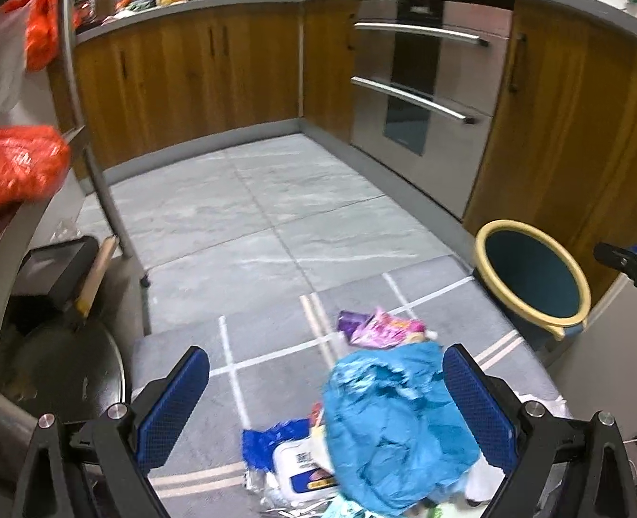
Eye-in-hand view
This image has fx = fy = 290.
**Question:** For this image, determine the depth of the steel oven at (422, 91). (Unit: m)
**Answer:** 0.703m

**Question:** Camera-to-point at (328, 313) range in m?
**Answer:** 0.386m

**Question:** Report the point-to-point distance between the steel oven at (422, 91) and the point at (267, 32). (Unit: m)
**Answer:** 0.867m

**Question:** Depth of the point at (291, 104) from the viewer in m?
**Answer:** 1.382m

